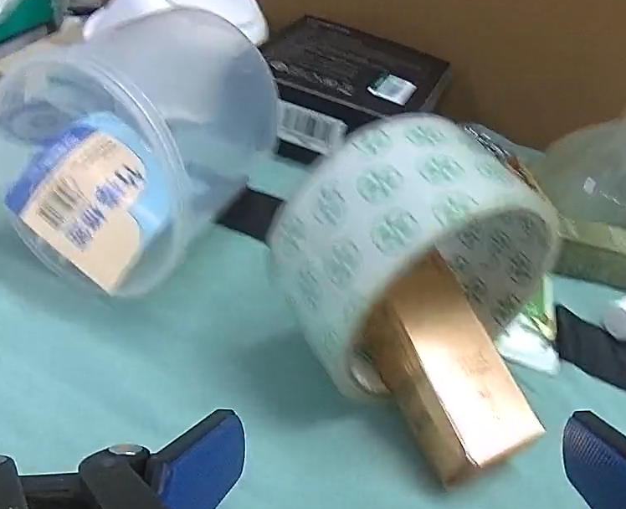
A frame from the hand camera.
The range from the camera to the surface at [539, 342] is 24 cm.
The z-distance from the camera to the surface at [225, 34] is 23 cm.
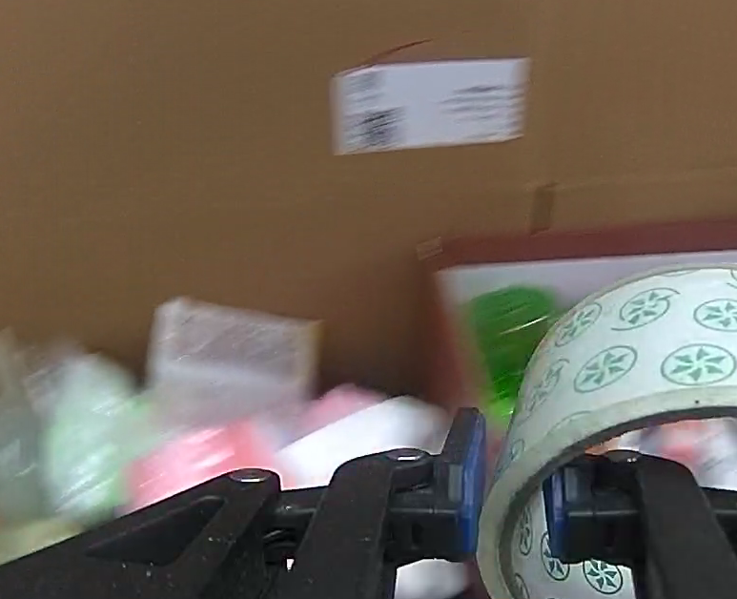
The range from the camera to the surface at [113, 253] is 33 cm.
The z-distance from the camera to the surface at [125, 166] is 31 cm.
